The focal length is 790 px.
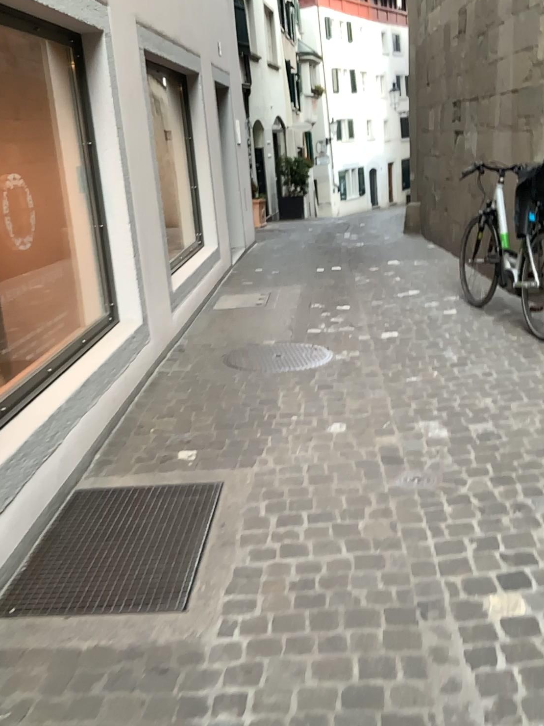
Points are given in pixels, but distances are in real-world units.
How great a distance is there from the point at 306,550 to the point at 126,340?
221cm

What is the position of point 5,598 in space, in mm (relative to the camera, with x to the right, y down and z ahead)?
(-882, 775, 2688)

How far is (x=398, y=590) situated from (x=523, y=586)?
1.26ft

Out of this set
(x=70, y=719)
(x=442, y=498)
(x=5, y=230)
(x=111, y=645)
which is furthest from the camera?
(x=5, y=230)

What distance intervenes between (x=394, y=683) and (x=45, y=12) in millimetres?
3144

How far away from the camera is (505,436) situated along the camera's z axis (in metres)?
3.58

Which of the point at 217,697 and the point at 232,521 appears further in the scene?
the point at 232,521

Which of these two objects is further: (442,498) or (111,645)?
(442,498)

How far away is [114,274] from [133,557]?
7.76ft

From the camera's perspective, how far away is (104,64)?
4472mm

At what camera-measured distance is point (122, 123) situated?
459 cm

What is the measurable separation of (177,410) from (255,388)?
0.50 m

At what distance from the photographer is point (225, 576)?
8.90 feet

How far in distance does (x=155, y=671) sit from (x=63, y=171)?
2.81 m

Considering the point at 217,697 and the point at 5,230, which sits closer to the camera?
the point at 217,697

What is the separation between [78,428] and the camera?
3603 mm

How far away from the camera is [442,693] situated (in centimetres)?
208

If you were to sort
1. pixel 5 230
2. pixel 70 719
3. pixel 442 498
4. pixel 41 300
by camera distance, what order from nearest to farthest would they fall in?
1. pixel 70 719
2. pixel 442 498
3. pixel 5 230
4. pixel 41 300

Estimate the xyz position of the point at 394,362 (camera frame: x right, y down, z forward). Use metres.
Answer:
(0.76, 0.00, 4.87)

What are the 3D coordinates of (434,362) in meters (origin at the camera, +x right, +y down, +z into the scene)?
(0.99, 0.00, 4.77)

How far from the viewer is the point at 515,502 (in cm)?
296

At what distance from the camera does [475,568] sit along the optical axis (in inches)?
102

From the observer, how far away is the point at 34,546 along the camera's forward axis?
300cm
